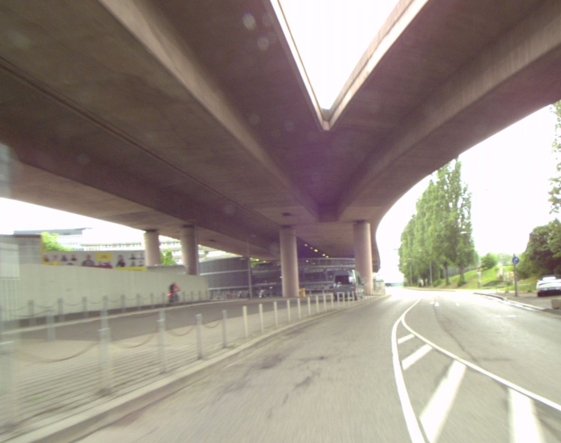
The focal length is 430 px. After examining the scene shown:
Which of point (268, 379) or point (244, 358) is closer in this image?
point (268, 379)

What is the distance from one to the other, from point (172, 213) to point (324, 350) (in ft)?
122

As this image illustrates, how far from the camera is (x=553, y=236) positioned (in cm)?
3947

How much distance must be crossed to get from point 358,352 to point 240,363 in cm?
273

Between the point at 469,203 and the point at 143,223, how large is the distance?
53.0 meters

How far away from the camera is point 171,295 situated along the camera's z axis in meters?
28.4

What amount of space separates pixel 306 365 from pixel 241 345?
2.70 m

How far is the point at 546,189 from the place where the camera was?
37457mm

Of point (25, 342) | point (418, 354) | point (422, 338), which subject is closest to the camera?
point (418, 354)

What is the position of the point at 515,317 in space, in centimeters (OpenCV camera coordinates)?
(888, 361, 1531)

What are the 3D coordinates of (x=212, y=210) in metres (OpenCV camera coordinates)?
(-8.37, -1.09, 54.82)

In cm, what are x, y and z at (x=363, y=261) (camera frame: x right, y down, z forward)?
(994, 484, 5037)

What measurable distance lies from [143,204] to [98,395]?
117ft

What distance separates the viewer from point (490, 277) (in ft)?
207

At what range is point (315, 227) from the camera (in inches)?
2309

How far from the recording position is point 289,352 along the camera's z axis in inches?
412

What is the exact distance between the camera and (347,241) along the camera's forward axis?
249 feet

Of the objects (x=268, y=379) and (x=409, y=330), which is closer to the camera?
(x=268, y=379)

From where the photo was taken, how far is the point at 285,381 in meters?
7.39

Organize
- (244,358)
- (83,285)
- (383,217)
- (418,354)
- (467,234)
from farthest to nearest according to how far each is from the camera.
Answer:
1. (467,234)
2. (383,217)
3. (83,285)
4. (244,358)
5. (418,354)

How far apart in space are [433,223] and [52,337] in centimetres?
7130

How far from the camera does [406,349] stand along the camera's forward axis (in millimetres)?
9597

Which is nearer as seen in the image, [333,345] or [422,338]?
[333,345]
